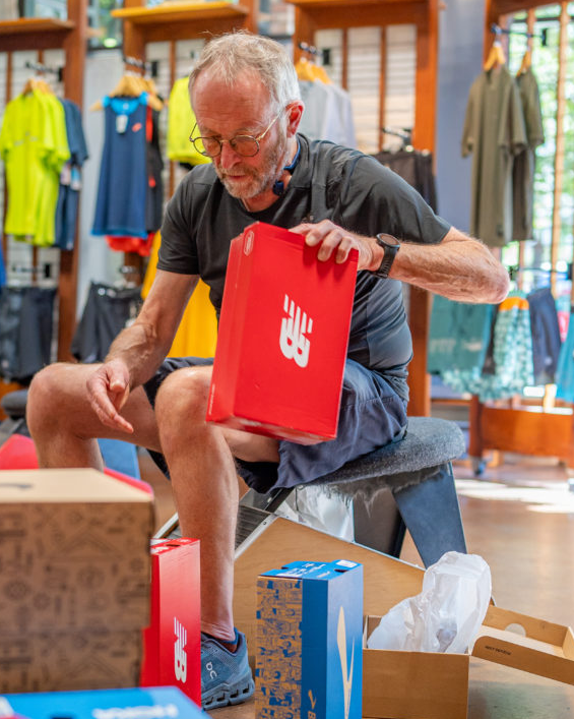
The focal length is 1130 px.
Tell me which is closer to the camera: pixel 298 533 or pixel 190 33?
pixel 298 533

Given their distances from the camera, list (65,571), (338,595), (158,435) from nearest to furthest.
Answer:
(65,571) → (338,595) → (158,435)

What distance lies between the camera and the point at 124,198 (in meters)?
6.31

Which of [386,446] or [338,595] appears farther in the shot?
[386,446]

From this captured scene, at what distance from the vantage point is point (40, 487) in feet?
3.49

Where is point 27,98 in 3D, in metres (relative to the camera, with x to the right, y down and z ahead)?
(-1.54, -1.55, 6.68)

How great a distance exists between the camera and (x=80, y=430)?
2.19 m

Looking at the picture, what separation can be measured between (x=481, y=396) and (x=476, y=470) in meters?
0.39

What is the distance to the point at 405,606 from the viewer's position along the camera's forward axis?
199cm

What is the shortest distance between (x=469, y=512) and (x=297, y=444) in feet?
8.15

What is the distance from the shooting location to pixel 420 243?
211 centimetres

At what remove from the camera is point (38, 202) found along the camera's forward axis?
6604 millimetres

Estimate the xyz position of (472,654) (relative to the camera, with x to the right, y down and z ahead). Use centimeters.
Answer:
(32, 51, 194)

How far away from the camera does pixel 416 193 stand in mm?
2198

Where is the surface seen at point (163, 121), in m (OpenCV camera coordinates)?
(-0.71, -1.37, 6.48)

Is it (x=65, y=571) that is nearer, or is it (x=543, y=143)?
(x=65, y=571)

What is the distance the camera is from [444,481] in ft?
7.63

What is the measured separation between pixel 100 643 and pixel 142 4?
600cm

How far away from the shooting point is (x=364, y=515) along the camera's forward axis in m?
2.50

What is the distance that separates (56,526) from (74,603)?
0.07m

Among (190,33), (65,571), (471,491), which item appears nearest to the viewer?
(65,571)

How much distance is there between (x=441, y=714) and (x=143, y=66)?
5361 mm

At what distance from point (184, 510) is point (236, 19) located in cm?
488
